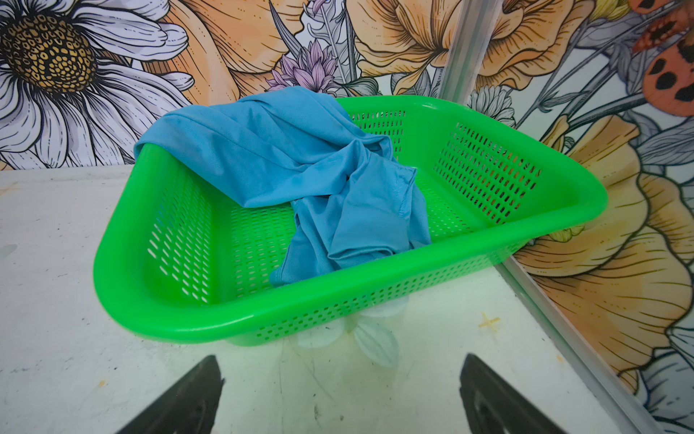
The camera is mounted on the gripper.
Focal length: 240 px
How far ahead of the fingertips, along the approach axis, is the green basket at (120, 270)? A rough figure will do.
4 cm or so.
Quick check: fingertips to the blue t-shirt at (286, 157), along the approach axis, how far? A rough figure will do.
26 cm in the pointing direction.
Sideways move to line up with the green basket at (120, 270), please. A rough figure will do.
Roughly 11 cm left.
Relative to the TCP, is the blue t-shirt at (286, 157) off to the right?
No
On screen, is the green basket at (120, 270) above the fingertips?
Yes.
